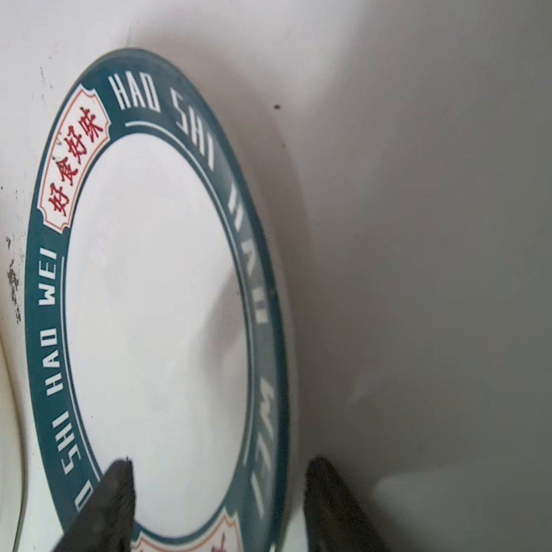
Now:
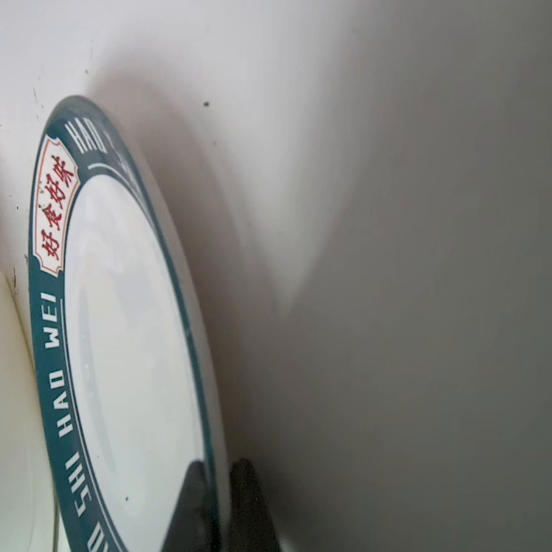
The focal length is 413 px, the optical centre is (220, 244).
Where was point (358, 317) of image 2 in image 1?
[437, 321]
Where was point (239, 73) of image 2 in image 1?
[320, 82]
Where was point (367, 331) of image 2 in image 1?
[446, 334]
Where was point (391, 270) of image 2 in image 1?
[479, 280]
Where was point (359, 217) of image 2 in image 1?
[449, 228]
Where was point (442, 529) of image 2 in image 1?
[512, 518]
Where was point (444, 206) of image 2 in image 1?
[544, 226]
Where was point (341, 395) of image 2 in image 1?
[409, 394]
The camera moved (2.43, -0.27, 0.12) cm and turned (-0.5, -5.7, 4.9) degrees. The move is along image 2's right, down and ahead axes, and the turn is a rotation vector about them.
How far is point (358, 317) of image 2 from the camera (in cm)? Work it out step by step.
In image 1: (437, 321)
Lens distortion: small
Corrected for the turn = (437, 321) rotated by (0.5, 5.7, -4.9) degrees = (498, 300)
Shift in x = 498 - 358 = 140 px
Pixels from centre = 498 - 220 = 278 px
Depth = (focal length * move right - pixels from centre * move ahead) / shift = (413 * 2.43 - 278 * 0.12) / 140 = (1003.59 - 33.36) / 140 = 970.23 / 140 = 6.9 cm
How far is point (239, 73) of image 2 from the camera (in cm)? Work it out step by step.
In image 1: (320, 82)
Lens distortion: small, but non-square pixels can throw off triangulation
Estimated depth: about 8.9 cm
